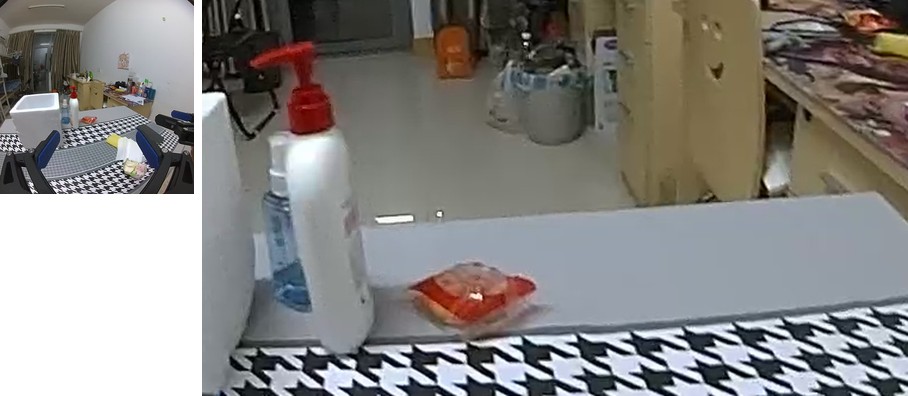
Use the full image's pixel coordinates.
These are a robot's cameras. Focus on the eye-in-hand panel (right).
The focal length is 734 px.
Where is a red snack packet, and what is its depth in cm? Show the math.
Position in the image: (473, 294)
Edge pixels: (421, 312), (528, 276)
Span in the image = √((528 - 421)² + (312 - 276)²) = 113 px
True span ≈ 7.6 cm
Depth = focal length · true span / span in the image = 734 · 7.6 / 113 = 49.4 cm
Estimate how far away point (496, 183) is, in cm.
244.8
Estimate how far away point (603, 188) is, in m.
2.369
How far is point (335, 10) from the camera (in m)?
3.966
